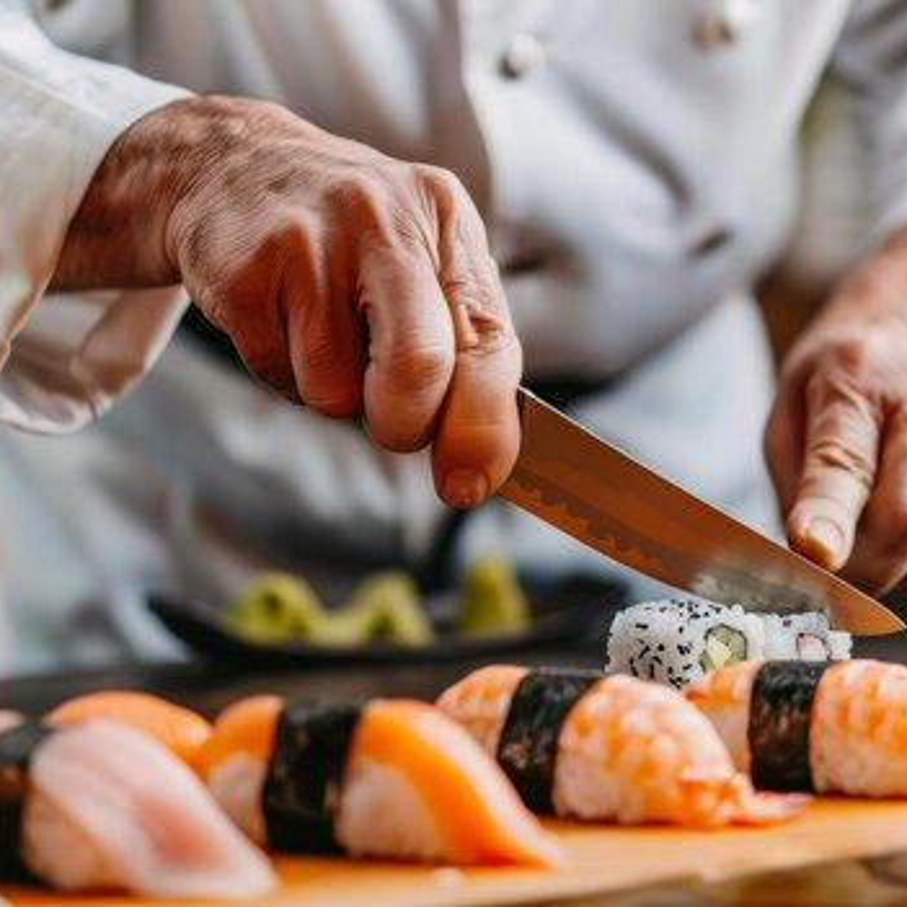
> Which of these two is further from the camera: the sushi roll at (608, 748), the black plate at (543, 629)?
black plate
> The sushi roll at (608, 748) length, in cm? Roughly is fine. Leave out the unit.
11
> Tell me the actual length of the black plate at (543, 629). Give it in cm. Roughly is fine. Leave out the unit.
19
